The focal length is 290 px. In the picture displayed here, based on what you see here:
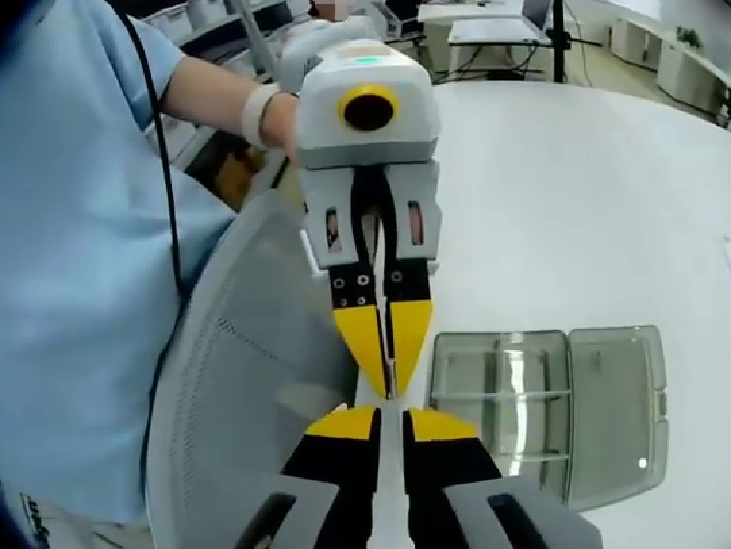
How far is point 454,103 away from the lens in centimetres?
50.0

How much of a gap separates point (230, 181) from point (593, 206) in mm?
1730

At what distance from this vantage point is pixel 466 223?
334 millimetres

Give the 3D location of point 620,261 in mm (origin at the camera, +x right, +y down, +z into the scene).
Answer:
(299, -18, 237)

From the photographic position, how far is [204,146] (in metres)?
1.243

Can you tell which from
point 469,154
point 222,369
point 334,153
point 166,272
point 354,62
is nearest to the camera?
point 354,62

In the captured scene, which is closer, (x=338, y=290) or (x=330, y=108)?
(x=330, y=108)

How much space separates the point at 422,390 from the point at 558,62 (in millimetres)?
957

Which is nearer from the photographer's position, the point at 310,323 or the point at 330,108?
the point at 330,108

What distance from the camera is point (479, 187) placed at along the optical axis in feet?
1.179

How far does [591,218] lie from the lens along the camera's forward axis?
0.278 meters

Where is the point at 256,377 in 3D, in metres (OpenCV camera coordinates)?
(-0.108, 0.099, 0.252)

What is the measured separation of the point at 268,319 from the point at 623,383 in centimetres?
34.3

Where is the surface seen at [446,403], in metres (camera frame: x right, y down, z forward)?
(0.073, 0.120, 0.238)

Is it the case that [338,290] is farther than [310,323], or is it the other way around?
[310,323]

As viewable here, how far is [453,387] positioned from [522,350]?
0.249 ft

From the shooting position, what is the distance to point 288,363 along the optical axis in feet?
0.917

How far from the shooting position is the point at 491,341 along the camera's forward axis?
0.221 meters

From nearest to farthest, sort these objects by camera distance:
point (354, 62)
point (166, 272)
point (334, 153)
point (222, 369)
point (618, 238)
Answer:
point (354, 62) → point (334, 153) → point (166, 272) → point (222, 369) → point (618, 238)

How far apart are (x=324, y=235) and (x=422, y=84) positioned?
0.291ft

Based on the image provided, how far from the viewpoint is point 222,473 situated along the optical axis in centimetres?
18.7

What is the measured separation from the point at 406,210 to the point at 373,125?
49mm

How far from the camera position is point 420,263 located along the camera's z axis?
14.1 cm
